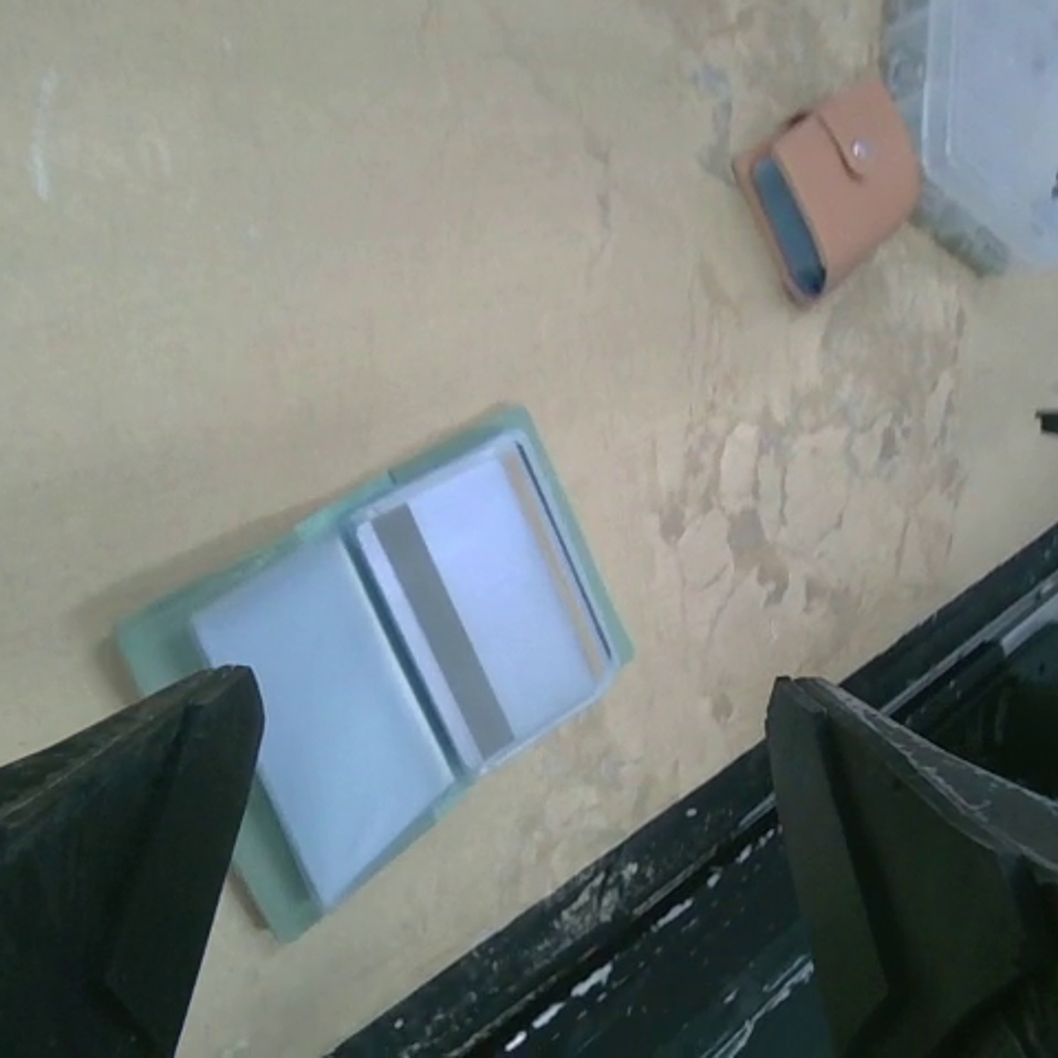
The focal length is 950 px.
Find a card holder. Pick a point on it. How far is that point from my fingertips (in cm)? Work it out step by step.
Where the fingertips would meet: at (511, 691), depth ≈ 14.8 cm
Card holder: at (829, 181), depth ≈ 42.8 cm
Ahead = object depth - fingertip depth = 42.8 - 14.8 = 28.0 cm
Right of the fingertips ≈ 13.0 cm
Down from the fingertips ≈ -18.3 cm
Total distance = √(ahead² + right² + down²) = √(28.0² + 13.0² + (-18.3)²) = 35.9 cm
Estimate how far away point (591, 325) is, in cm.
36.9
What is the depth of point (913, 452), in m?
0.512
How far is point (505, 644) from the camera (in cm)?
30.9
